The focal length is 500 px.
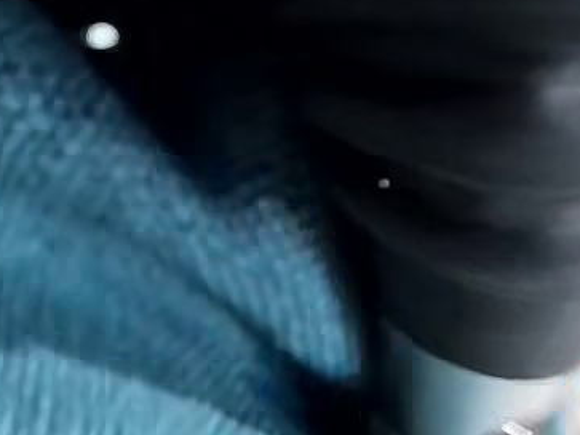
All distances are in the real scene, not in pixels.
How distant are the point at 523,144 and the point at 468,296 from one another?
0.024 metres

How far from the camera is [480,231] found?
75 mm

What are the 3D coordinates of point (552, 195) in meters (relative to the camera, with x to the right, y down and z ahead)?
(0.032, -0.002, 0.068)

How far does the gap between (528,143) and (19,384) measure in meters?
0.071

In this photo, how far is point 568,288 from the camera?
0.246 ft

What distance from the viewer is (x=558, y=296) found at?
0.076m

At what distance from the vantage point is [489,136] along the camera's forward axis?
0.066 m

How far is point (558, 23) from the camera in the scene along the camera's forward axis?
59 millimetres

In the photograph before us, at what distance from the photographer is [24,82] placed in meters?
0.083

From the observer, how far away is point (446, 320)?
0.260ft

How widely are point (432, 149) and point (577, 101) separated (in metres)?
0.016

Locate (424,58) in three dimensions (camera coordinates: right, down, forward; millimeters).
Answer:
(17, -20, 69)

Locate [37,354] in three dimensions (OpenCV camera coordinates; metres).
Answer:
(-0.036, 0.019, 0.066)

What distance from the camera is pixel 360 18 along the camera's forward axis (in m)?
0.071

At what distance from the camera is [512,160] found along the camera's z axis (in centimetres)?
6.5
